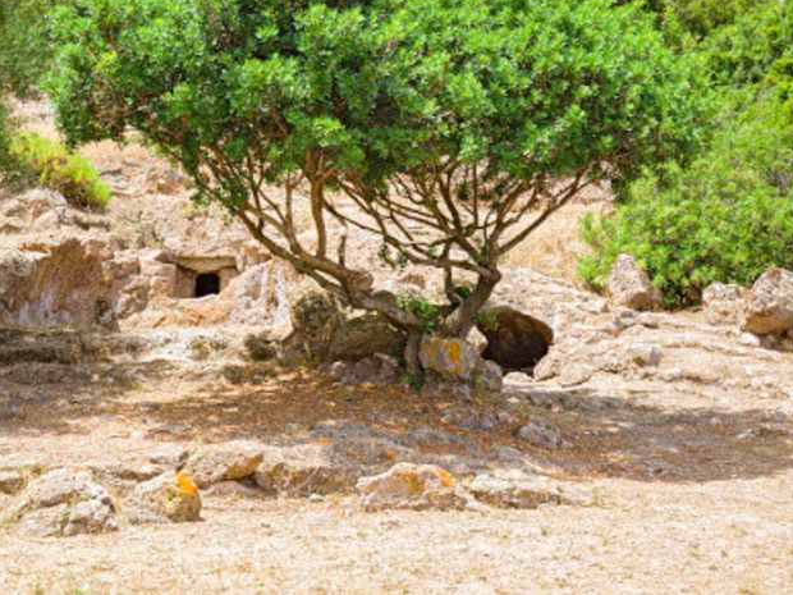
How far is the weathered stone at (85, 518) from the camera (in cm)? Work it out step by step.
Endpoints: (61, 527), (116, 519)
Physical span ≈ 36.3 cm
Span in pixels = √((116 − 61)² + (527 − 519)²) = 56 px
Focal length ≈ 910 px
Distance from the camera = focal length × physical span ÷ span in pixels = 910 × 36.3 ÷ 56 = 589.9 cm
